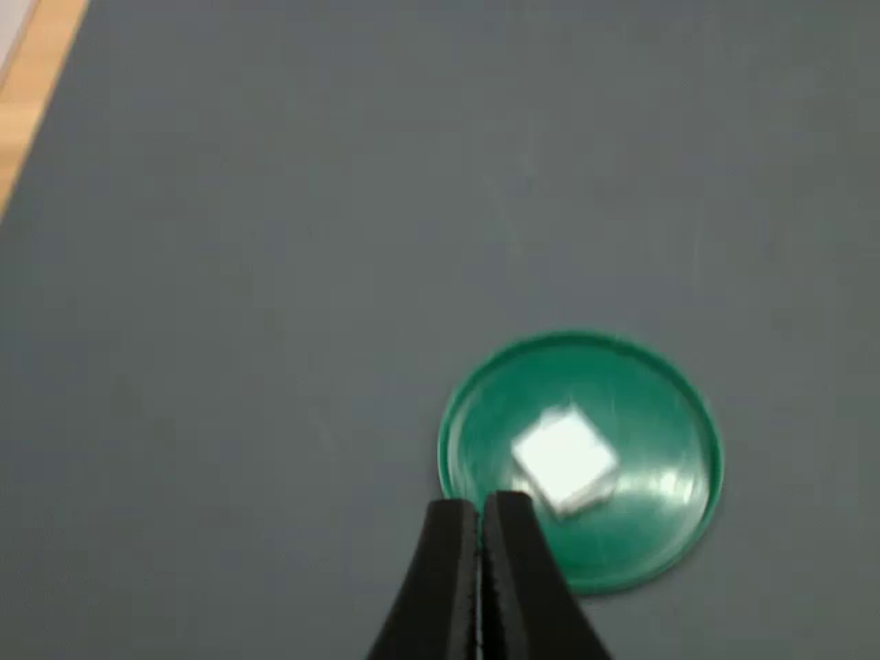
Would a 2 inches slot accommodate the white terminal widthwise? yes
